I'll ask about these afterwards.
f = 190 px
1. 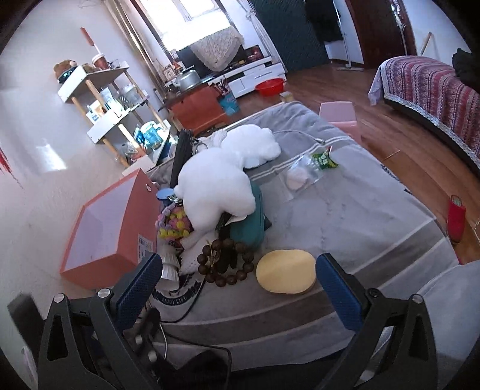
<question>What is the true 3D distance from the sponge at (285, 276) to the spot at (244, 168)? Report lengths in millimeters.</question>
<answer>306 mm</answer>
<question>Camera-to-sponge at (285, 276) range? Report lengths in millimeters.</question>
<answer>254 mm</answer>
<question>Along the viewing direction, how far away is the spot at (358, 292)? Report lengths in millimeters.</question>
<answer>63 mm</answer>
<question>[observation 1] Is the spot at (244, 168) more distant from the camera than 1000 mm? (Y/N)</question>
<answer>N</answer>
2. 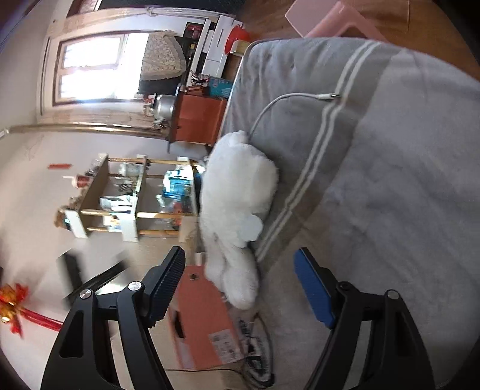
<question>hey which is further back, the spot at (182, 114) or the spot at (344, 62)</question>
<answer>the spot at (182, 114)</answer>
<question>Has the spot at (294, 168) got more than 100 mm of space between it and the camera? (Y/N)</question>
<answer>Y</answer>
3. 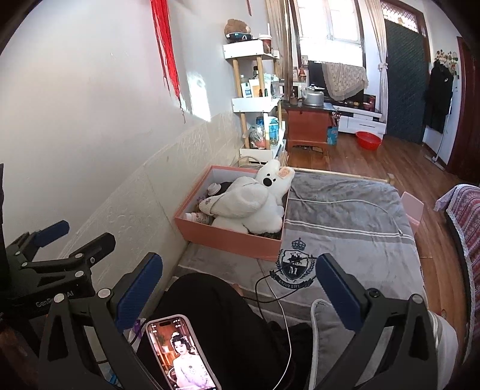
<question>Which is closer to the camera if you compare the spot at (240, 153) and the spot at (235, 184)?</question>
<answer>the spot at (235, 184)</answer>
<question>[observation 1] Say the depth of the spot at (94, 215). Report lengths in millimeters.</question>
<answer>494 mm</answer>
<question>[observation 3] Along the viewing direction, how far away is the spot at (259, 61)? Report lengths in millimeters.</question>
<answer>707 mm</answer>
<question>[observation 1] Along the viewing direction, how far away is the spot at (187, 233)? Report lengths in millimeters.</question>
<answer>368 mm</answer>
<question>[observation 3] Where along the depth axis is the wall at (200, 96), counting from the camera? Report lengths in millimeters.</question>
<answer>611 mm</answer>
